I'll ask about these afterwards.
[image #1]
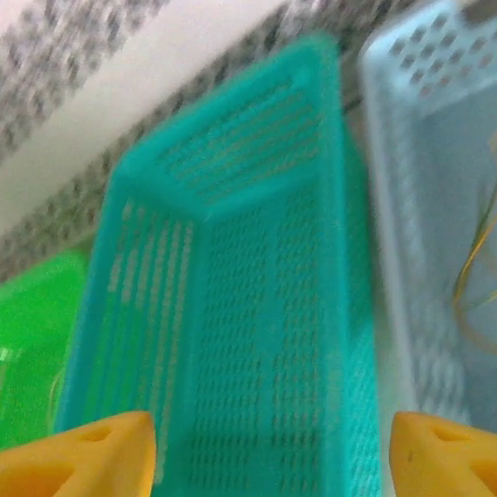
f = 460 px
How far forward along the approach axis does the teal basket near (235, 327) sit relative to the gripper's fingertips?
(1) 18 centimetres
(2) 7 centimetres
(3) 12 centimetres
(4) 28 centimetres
(4)

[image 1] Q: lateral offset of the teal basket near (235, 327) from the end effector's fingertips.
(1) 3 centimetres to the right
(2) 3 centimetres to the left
(2)

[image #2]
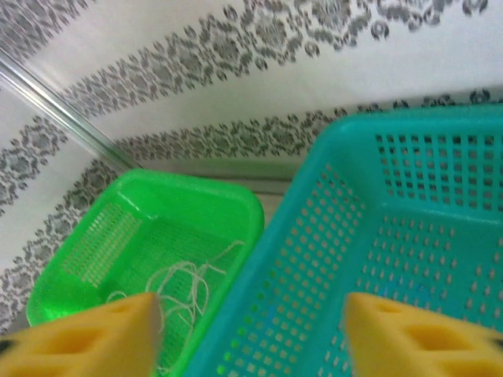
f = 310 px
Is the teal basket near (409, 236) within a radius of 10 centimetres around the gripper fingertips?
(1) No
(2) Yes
(1)

